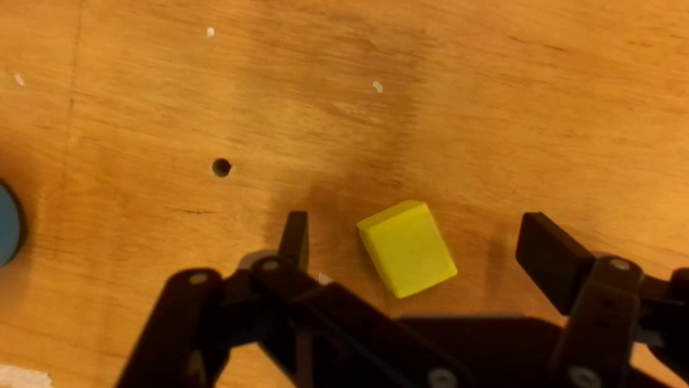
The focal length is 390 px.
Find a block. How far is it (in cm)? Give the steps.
Position in the image: (409, 250)
Opposite edges: (388, 208), (425, 289)
Size in pixels = √((425 − 388)² + (289 − 208)²) = 89 px
Physical size ≈ 3.8 cm
Distance = focal length × physical size / size in pixels = 390 × 3.8 / 89 = 16.7 cm
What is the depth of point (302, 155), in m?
0.187
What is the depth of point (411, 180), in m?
0.185
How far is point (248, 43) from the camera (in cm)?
18.4
